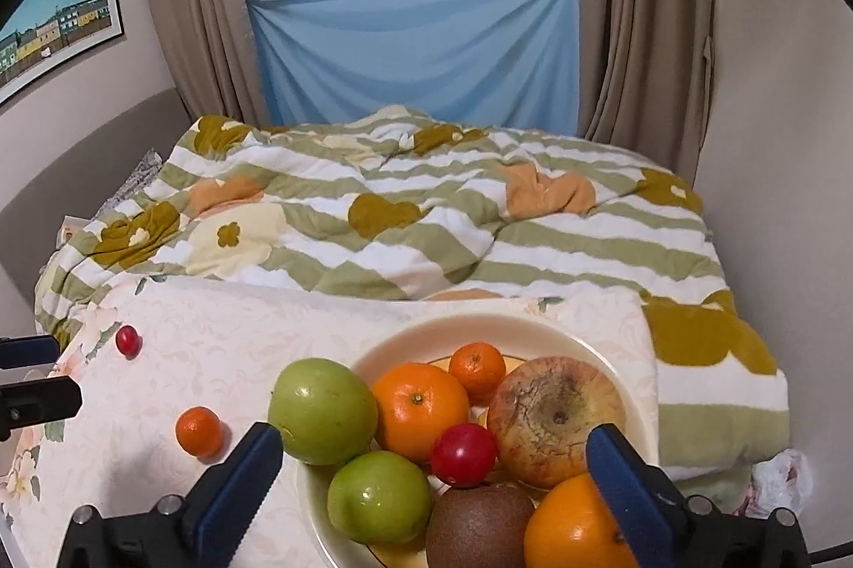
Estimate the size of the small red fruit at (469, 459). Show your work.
Actual size ≈ 2.9 cm
Endpoints: (441, 435), (487, 475)
Apparent size = √((487 - 441)² + (475 - 435)²) = 61 px
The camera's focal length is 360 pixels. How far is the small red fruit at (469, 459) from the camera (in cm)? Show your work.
Depth = focal length × actual size / apparent size = 360 × 2.9 / 61 = 17.1 cm
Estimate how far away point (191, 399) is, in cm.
25.2
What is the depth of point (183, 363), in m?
0.278
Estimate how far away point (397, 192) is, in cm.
79.9
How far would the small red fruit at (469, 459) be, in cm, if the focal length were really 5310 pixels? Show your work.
Depth = focal length × actual size / apparent size = 5310 × 2.9 / 61 = 252.4 cm
